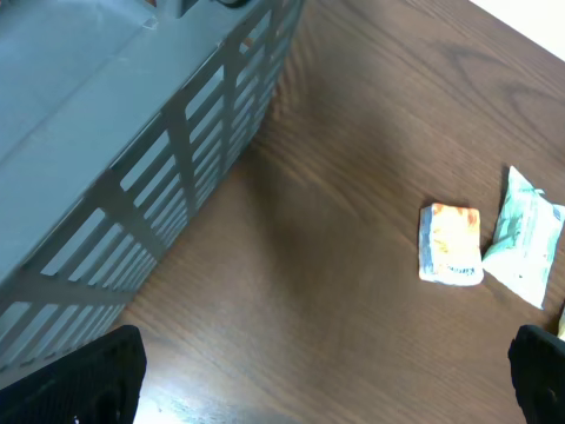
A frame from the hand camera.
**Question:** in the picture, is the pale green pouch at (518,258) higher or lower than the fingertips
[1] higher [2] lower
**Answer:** [1] higher

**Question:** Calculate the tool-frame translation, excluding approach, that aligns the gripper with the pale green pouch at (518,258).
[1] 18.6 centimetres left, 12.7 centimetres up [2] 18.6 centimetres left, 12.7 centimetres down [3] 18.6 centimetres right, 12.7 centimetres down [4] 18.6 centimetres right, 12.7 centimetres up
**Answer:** [3] 18.6 centimetres right, 12.7 centimetres down

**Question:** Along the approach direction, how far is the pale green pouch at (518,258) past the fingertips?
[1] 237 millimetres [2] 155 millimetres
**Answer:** [1] 237 millimetres

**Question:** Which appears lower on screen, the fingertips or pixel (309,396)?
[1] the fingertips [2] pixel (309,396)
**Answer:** [2] pixel (309,396)

